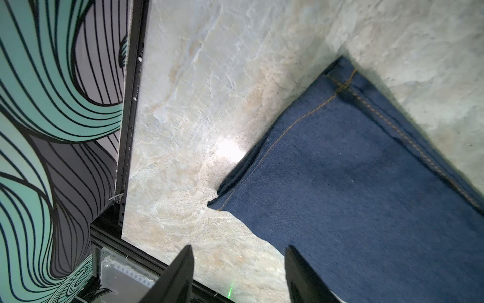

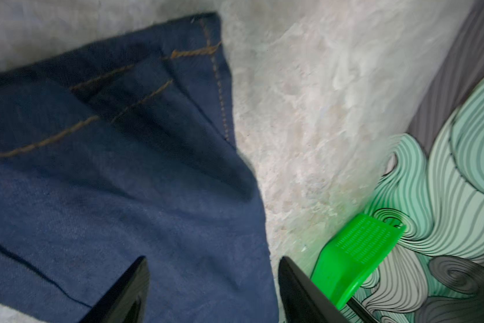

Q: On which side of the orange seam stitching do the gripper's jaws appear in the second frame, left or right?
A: right
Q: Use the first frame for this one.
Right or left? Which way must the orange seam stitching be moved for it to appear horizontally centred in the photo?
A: left
